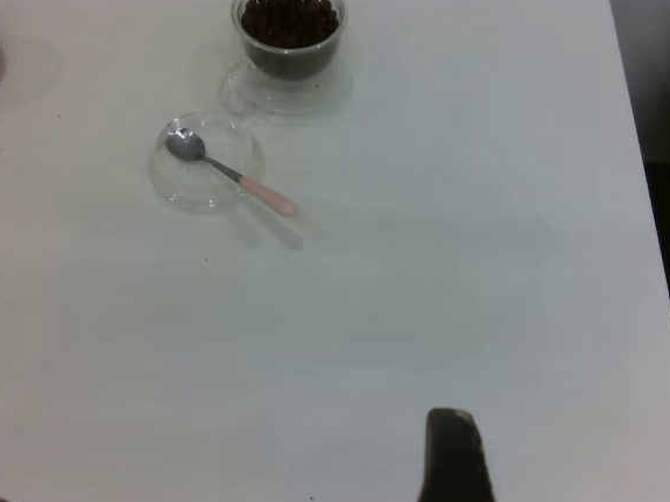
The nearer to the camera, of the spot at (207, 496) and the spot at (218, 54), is the spot at (207, 496).
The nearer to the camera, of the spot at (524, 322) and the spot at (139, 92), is the spot at (524, 322).
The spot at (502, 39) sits 0.63 metres from the camera.
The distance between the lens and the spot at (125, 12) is 0.63 metres.
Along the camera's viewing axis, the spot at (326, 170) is 0.55 metres out.
